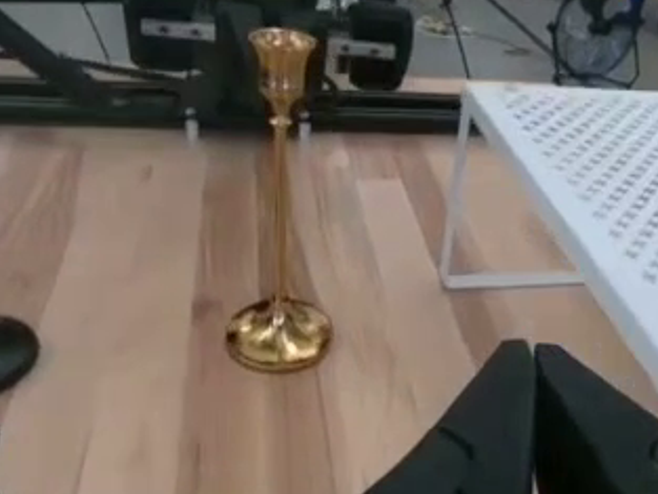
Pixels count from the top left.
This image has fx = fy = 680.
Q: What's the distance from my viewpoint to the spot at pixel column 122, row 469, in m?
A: 0.36 m or so.
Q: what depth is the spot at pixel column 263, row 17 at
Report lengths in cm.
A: It's 47 cm away.
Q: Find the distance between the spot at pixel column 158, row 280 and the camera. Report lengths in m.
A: Its depth is about 0.49 m.
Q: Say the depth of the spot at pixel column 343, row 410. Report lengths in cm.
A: Roughly 39 cm.
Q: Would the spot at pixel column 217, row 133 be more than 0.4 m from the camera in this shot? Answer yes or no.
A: Yes
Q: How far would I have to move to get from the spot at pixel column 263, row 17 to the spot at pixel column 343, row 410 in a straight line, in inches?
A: 10 in
